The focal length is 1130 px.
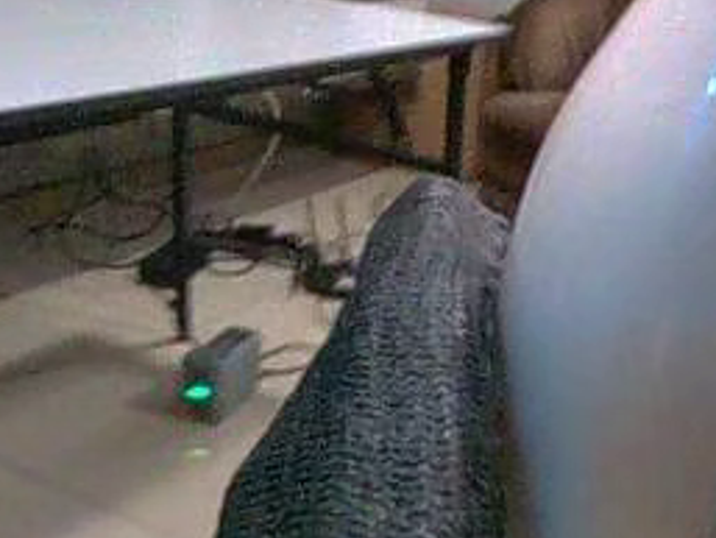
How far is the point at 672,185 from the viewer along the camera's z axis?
6.6 cm

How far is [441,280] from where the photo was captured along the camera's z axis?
82 mm

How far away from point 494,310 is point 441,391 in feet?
0.039

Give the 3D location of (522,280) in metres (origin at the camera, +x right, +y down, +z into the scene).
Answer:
(0.011, 0.001, 0.076)

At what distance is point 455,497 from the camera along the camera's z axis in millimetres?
62

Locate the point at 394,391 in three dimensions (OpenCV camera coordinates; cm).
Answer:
(0.2, 0.7, 6.9)

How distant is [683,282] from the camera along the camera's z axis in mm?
67

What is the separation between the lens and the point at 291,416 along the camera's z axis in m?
0.073

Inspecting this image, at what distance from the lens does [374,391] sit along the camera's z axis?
0.069 meters

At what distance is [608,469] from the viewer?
0.073 metres

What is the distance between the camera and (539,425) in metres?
0.074

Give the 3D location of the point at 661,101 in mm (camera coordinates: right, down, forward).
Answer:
(19, -10, 68)

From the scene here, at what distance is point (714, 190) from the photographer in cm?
6.5
